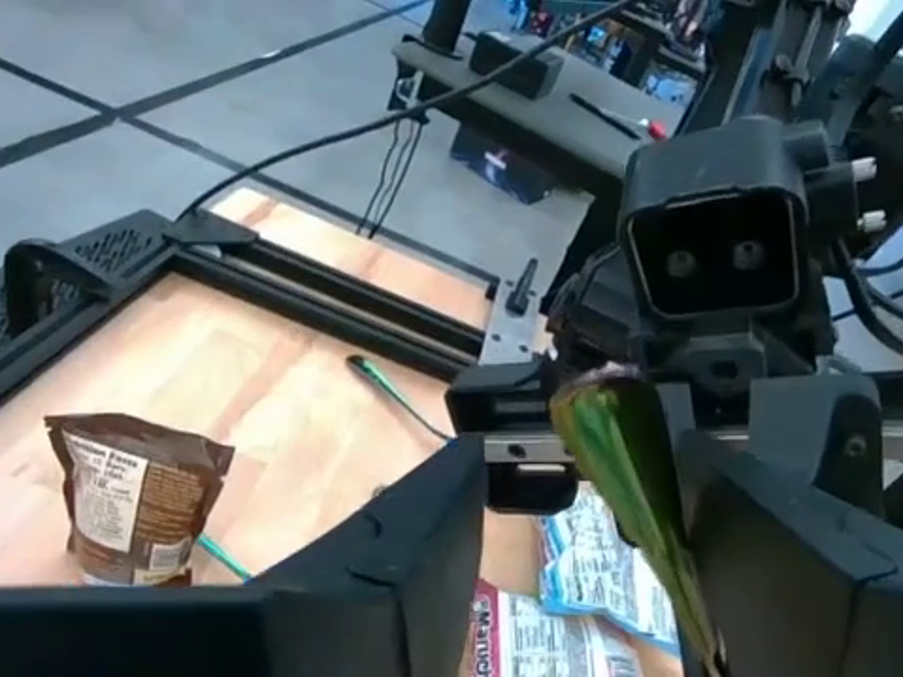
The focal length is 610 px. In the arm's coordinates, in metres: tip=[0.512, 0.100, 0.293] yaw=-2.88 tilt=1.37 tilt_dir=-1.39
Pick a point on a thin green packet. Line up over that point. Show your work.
Thin green packet: at (624, 461)
Spot straight below the gripper: below the image
Offset right in the image ~ 0.003 m
Offset up in the image ~ -0.010 m, after correcting for the viewing angle (in raw pixels, the point is above the landing spot)
Image right, in the arm's axes = (cos(yaw), sin(yaw)) = (cos(-2.88), sin(-2.88)) = (-0.966, -0.259)
Image up, in the arm's axes = (-sin(yaw), cos(yaw)) = (0.259, -0.966)
Move = offset right * image right + offset up * image up = 0.003 * (-0.966, -0.259) + (-0.010) * (0.259, -0.966) = (-0.005, 0.009) m
New position = tip + move = (0.512, 0.100) + (-0.005, 0.009) = (0.507, 0.109) m
Distance to move = sqrt((-0.005)**2 + 0.009**2) = 0.010 m
Lined up before the move (within 0.02 m)? 0.010 < 0.02, so yes
